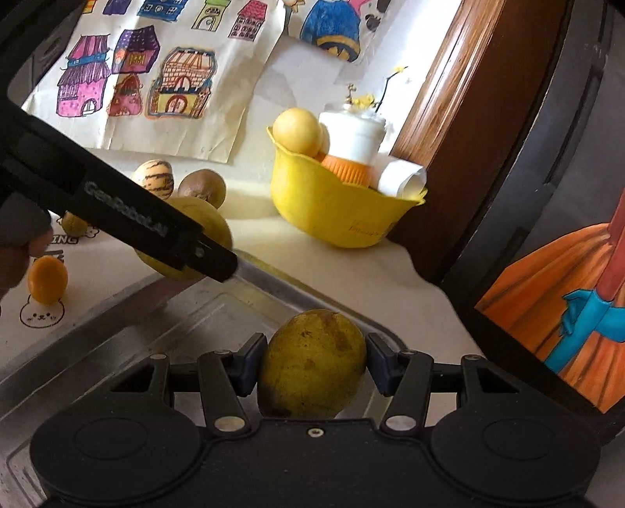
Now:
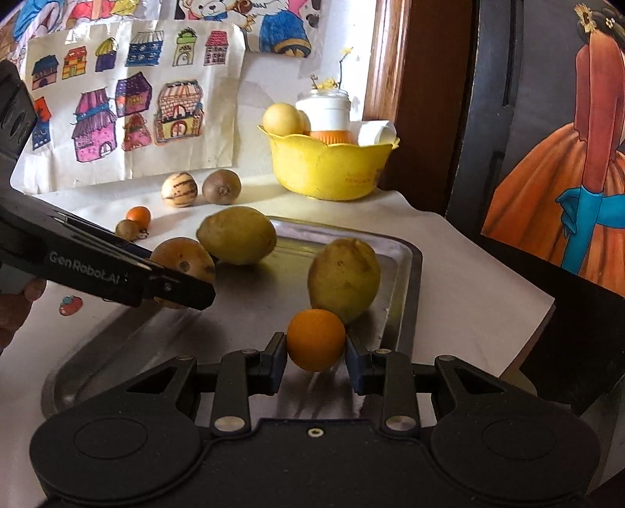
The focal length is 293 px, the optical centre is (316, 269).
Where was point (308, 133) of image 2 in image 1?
[322, 156]
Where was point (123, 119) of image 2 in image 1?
[116, 77]
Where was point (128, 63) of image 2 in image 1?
[141, 12]
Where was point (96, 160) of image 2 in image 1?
[76, 118]
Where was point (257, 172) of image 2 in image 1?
[254, 178]
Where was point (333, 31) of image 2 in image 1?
[390, 41]
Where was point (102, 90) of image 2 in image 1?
[104, 37]
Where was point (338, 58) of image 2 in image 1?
[386, 74]
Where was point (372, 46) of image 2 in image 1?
[429, 73]
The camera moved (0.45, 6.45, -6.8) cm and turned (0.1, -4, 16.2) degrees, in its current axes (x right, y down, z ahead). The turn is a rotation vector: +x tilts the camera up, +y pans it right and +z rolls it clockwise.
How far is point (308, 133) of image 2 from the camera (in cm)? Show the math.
Same point in image 1: (322, 156)
Lens distortion: too large to triangulate
Depth by eye ≈ 38.3 cm
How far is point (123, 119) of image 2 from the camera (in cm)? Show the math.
Same point in image 1: (116, 77)
Lens distortion: too large to triangulate
Depth by eye ≈ 32.2 cm
